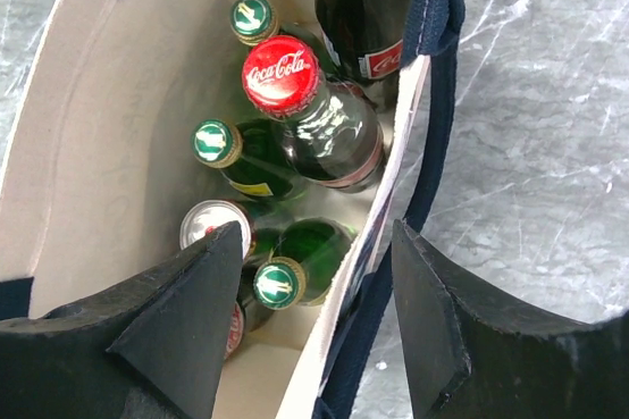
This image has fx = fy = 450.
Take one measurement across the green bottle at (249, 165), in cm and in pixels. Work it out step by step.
Real span ≈ 5.7 cm
Opposite edges: (248, 121), (250, 197)
Span in pixels = √((250 − 248)² + (197 − 121)²) = 76 px
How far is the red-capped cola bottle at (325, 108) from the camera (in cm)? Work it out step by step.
Real span ≈ 4.3 cm
Opposite edges: (279, 137), (351, 92)
Span in pixels = √((351 − 279)² + (137 − 92)²) = 85 px
Depth = focal length × real span ÷ span in pixels = 450 × 4.3 ÷ 85 = 22.8 cm
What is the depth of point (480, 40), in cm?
42.4
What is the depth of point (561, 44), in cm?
41.4
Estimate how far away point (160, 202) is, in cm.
31.3
